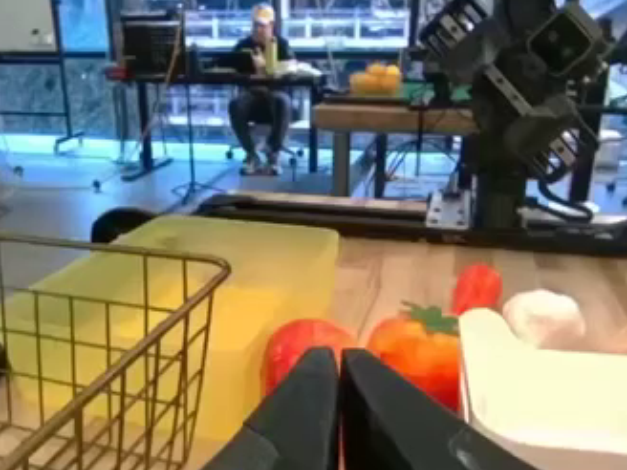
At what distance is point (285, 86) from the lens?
140.82 inches

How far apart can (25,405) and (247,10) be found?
4.015 meters

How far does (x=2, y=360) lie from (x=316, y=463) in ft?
1.451

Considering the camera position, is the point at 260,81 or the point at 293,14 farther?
the point at 293,14

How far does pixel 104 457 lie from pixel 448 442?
34.3 centimetres

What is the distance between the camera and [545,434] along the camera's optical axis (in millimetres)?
388

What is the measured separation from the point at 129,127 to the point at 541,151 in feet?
13.804

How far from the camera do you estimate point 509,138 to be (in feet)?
1.750

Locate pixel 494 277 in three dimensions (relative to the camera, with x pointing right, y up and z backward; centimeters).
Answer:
(16.5, -4.0, -57.7)

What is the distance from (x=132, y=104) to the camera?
4399 millimetres

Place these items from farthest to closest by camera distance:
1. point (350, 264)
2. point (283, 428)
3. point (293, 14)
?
1. point (293, 14)
2. point (350, 264)
3. point (283, 428)

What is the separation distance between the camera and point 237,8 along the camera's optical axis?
409.9 cm

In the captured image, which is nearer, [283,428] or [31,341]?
[283,428]

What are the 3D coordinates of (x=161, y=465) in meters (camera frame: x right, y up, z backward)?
(-0.090, -0.136, -0.353)

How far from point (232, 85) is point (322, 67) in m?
0.746

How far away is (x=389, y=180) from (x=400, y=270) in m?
2.309

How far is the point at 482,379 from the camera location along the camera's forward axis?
389 millimetres

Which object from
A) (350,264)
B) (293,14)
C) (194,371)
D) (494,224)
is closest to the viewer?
(194,371)

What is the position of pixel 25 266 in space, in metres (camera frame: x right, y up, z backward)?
(-1.370, -0.150, -2.858)

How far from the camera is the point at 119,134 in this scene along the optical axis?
443.4 centimetres

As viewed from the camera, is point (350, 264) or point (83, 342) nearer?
point (83, 342)

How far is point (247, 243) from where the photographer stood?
0.610 meters

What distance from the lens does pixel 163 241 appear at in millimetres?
615
